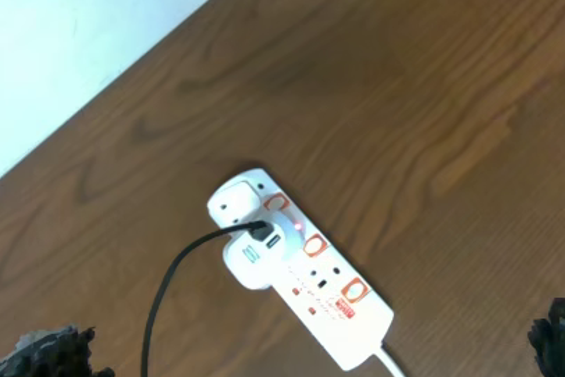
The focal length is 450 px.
Query: The socket at x=298, y=266 — how far ahead of the fingertips along the approach axis?
1: 0.125 m
2: 0.276 m
Result: 2: 0.276 m
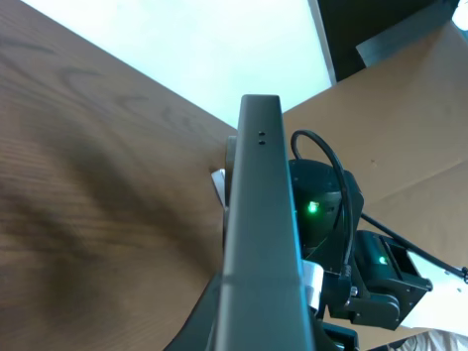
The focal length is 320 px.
Query: The small green light at x=313, y=205 — how far ahead of the fingertips along the approach axis?
1: 0.440 m
2: 0.074 m
3: 0.134 m
4: 0.243 m
Result: 3: 0.134 m
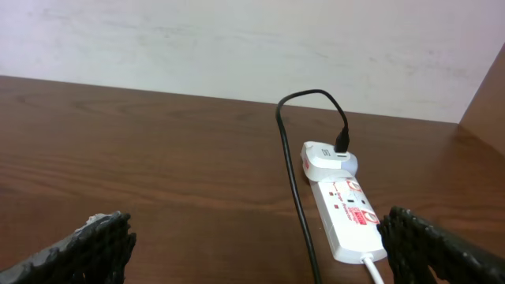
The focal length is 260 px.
Query: The white adapter at x=349, y=218 — how far ahead of the fingertips along the approach axis?
1: 0.163 m
2: 0.039 m
3: 0.080 m
Result: 1: 0.163 m
